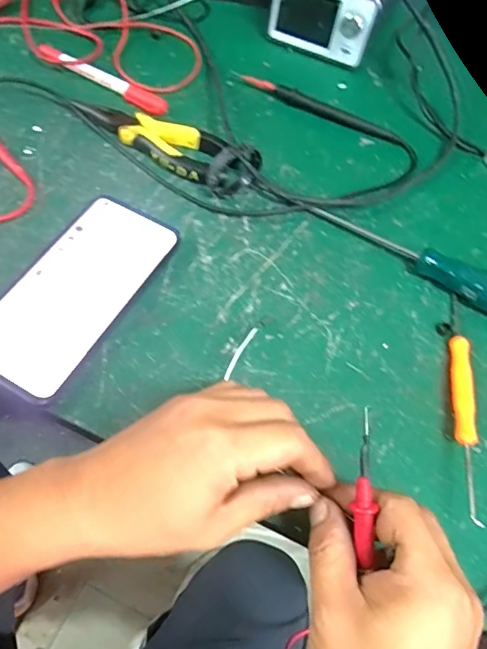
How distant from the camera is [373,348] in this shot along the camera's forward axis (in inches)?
14.15

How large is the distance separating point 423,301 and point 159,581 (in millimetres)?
851

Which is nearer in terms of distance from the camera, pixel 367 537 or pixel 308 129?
pixel 367 537

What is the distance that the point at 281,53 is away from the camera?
20.68 inches

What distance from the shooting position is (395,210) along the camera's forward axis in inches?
16.87

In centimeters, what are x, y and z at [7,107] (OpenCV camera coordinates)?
(-20.8, -19.1, 44.1)

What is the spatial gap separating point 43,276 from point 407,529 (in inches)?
10.83

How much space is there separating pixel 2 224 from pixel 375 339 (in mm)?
286

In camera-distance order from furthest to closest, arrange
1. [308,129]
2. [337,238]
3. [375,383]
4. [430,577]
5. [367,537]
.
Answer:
[308,129], [337,238], [375,383], [367,537], [430,577]

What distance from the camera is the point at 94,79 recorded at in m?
0.463

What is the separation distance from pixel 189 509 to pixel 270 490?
0.048 meters

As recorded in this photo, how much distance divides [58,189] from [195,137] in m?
0.121

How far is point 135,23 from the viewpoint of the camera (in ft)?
1.654

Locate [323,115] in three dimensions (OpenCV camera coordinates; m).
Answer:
(0.074, -0.194, 0.491)

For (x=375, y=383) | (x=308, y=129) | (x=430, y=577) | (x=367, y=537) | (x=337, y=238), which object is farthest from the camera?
(x=308, y=129)

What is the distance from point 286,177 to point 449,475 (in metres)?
0.263

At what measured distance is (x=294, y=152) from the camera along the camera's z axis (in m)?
0.455

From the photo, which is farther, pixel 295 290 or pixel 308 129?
pixel 308 129

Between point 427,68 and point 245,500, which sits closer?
point 245,500

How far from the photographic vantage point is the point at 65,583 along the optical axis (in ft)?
3.127

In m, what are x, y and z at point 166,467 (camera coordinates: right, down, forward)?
(-0.034, 0.064, 0.220)

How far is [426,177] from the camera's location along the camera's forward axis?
0.450 m

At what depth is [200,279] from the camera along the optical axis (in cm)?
37.1
